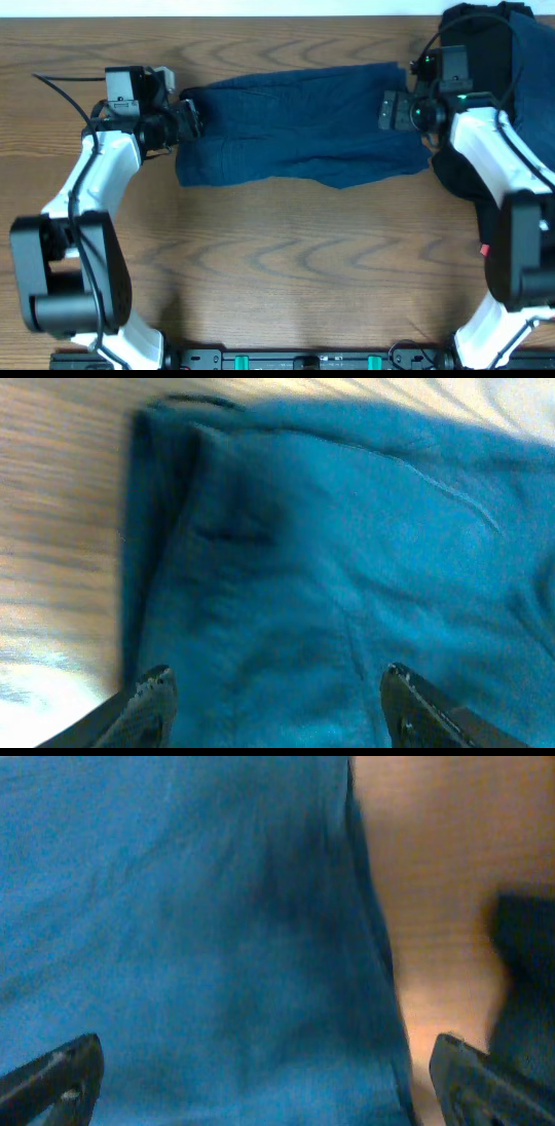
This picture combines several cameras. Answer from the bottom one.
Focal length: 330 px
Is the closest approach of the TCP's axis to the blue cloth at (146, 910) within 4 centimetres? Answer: no
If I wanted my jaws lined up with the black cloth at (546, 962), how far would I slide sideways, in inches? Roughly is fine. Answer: right by 4 inches
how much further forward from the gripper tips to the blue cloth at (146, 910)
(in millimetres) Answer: approx. 104 millimetres
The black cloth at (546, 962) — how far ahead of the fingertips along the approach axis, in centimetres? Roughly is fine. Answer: approx. 5 centimetres
